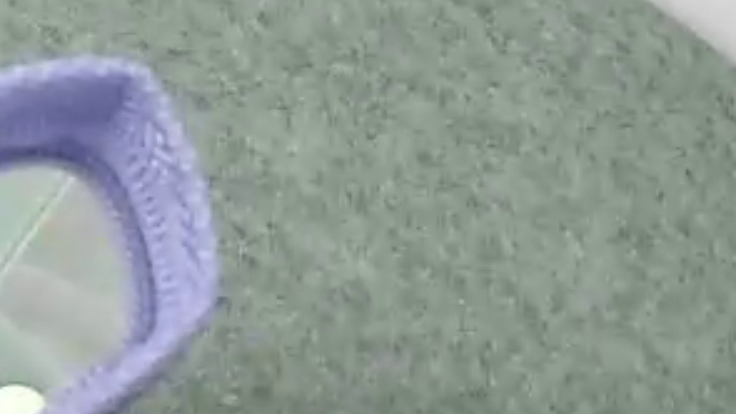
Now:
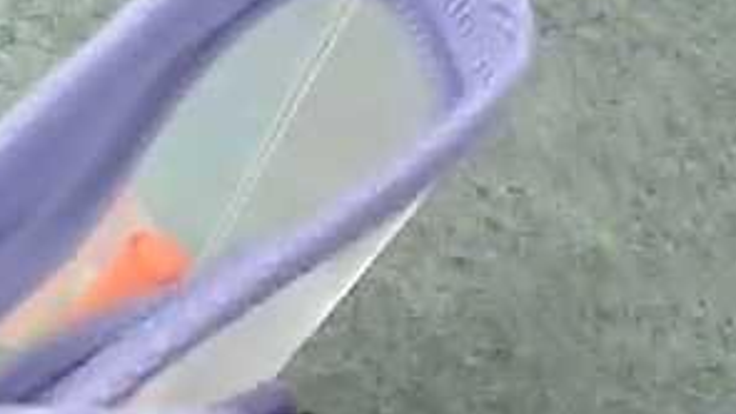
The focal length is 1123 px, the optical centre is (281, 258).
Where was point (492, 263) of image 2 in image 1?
[250, 300]
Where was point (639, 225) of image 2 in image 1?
[397, 256]
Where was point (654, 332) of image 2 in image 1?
[415, 360]
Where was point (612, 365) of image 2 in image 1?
[373, 395]
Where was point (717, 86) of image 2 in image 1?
[468, 118]
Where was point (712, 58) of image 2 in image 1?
[462, 92]
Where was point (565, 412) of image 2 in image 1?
out of view
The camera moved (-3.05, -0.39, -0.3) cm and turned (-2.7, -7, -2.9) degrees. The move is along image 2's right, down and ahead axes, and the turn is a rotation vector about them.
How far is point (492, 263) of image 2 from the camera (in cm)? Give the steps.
Same point in image 1: (250, 300)
Lens distortion: small
Corrected for the turn = (250, 300) rotated by (2.7, 7, 2.9) degrees = (387, 249)
Parallax in x = 387 - 492 = -105 px
Pixels from centre = 387 - 281 = 106 px
Depth = (focal length · move right - pixels from centre · move ahead) / parallax = (1123 · (-3.05) - 106 · (-0.3)) / (-105) = (-3425.15 - (-31.8)) / (-105) = -3393.35 / (-105) = 32.3 cm
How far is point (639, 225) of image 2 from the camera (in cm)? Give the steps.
Same point in image 1: (397, 256)
Lens distortion: small
Corrected for the turn = (397, 256) rotated by (2.7, 7, 2.9) degrees = (540, 212)
Parallax in x = 540 - 639 = -99 px
Pixels from centre = 540 - 281 = 259 px
Depth = (focal length · move right - pixels from centre · move ahead) / parallax = (1123 · (-3.05) - 259 · (-0.3)) / (-99) = (-3425.15 - (-77.7)) / (-99) = -3347.45 / (-99) = 33.8 cm
